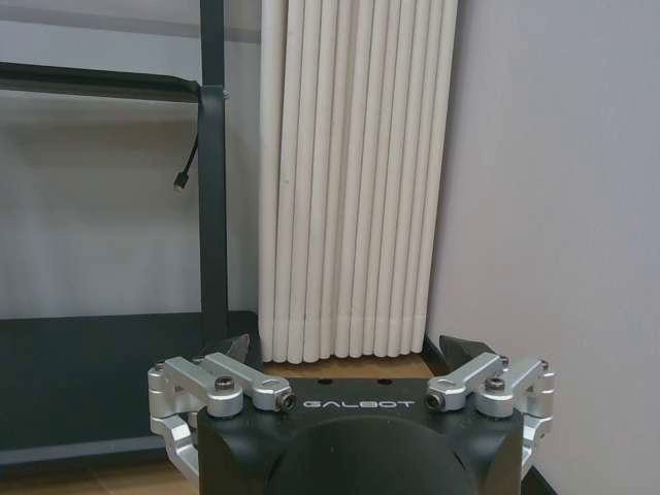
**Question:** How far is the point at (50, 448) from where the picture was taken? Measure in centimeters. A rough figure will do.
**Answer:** 55 cm

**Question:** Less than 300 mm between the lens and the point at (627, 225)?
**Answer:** No

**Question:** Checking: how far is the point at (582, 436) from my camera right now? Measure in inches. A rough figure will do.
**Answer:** 21 in

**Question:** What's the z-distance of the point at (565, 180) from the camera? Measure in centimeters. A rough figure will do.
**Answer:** 55 cm

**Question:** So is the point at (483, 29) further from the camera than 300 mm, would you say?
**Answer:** Yes

